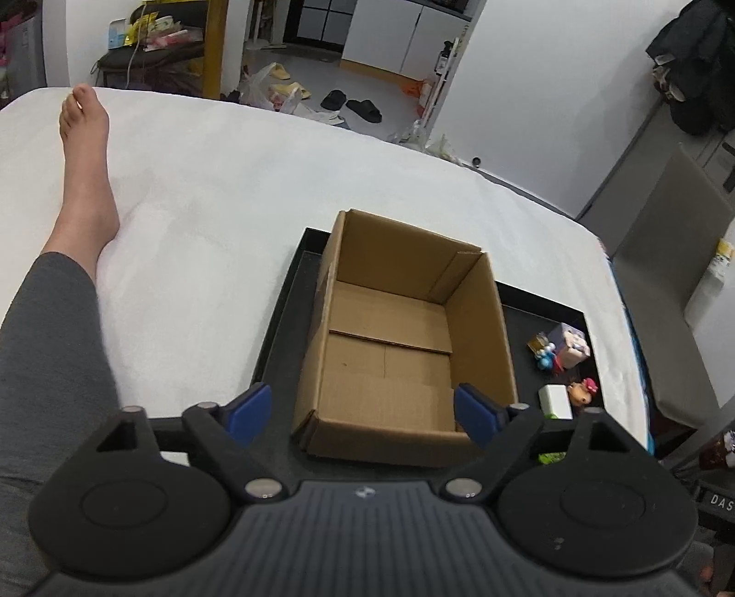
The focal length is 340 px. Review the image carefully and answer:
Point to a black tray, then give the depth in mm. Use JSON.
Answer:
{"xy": [285, 331], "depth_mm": 340}

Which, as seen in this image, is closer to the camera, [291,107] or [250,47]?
[291,107]

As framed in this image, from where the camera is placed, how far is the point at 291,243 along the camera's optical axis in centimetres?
41.8

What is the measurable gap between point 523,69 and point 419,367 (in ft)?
4.785

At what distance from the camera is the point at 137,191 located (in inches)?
16.30

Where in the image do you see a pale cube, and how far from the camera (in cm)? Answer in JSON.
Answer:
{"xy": [572, 345], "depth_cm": 38.3}

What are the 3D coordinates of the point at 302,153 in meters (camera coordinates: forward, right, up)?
(0.556, -0.111, 0.271)

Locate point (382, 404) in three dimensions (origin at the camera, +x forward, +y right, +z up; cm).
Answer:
(30.9, 1.6, -8.9)

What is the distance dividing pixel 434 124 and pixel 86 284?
1.555 meters

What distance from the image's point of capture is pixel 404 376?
1.087 feet

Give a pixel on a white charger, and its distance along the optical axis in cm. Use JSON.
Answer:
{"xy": [557, 401], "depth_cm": 35.1}

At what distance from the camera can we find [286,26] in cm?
233.1

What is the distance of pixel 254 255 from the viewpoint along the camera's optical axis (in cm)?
39.2

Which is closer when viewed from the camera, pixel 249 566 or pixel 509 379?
pixel 249 566

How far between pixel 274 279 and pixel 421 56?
256.9 cm

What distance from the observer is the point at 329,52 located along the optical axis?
7.955 feet

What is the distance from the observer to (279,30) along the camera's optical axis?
7.614 ft

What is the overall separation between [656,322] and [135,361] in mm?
1012

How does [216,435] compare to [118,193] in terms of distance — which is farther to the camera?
[118,193]

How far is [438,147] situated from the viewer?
1.419 m

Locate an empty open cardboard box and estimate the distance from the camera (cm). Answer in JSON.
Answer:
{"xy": [391, 349], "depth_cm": 34.4}
